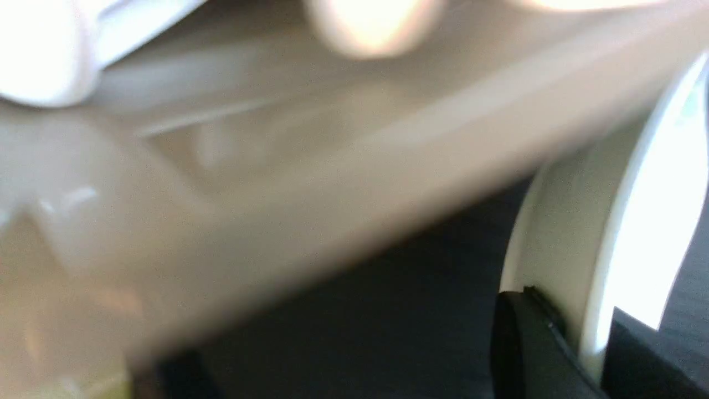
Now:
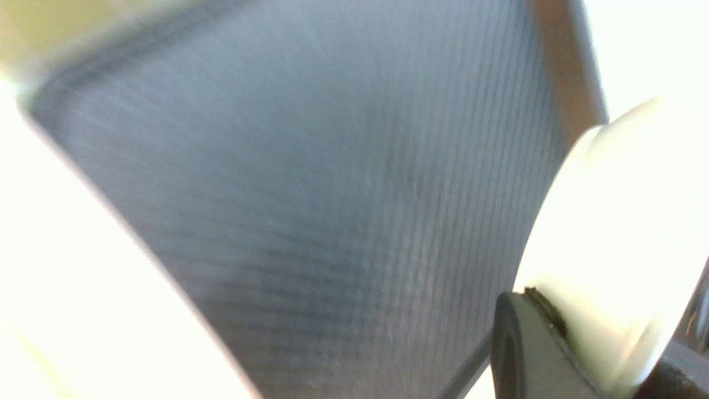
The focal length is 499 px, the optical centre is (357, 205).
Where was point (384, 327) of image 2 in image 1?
out of view
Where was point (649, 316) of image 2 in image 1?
moved
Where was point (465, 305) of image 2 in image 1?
out of view
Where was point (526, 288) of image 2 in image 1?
on the gripper
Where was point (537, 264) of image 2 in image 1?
moved
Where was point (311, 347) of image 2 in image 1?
out of view
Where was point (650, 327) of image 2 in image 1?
moved
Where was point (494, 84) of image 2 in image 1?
out of view
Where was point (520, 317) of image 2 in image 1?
on the gripper
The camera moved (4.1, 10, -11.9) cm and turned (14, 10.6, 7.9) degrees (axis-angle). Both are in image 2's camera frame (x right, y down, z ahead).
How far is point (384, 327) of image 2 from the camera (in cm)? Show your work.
Same point in image 1: out of view, so can't triangulate
Depth by eye ≈ 35.2 cm
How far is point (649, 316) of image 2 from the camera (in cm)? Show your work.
Same point in image 1: it moved, so can't triangulate
Depth by eye ≈ 8.5 cm
